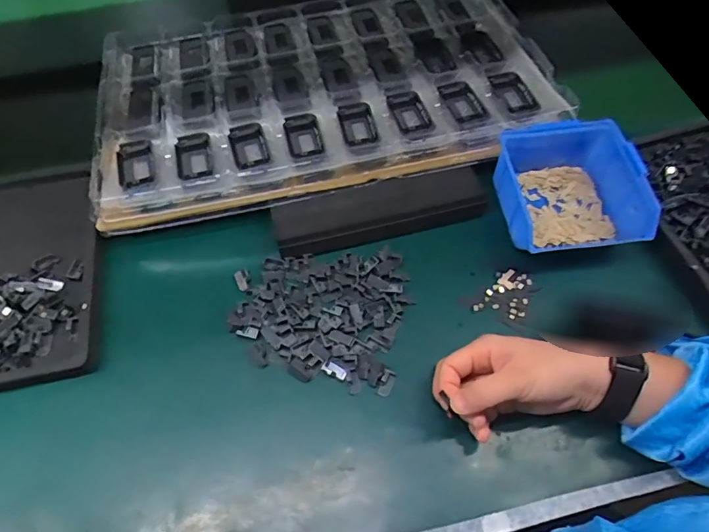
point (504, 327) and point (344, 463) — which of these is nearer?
point (344, 463)

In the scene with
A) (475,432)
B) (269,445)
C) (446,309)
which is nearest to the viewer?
(475,432)

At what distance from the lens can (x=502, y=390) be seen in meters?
0.36

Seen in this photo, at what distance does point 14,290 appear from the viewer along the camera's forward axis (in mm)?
460

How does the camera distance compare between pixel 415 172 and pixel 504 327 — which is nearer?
pixel 504 327

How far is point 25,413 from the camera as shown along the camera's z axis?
42.8cm

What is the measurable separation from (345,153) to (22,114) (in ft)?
1.72

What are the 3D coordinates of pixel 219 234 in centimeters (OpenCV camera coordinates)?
(-14.2, -3.3, 51.0)

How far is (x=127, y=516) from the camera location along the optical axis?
0.39m

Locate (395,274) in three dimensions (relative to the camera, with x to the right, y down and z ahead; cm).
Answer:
(4.1, 0.9, 48.3)

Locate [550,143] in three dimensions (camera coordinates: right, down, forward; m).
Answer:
(0.202, -0.126, 0.501)

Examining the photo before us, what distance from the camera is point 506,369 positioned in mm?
365

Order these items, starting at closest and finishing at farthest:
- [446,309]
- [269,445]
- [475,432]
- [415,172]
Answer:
[475,432]
[269,445]
[446,309]
[415,172]

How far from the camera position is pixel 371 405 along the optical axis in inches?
16.66

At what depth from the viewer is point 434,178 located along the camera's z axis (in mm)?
523

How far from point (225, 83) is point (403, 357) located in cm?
38.1

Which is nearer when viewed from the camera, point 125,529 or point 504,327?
point 125,529

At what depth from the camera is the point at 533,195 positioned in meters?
0.52

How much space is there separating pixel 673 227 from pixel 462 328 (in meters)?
0.23

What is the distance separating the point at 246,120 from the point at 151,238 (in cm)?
16.4

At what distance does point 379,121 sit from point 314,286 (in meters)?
0.19

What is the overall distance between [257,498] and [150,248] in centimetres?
26.9

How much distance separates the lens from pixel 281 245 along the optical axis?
484mm
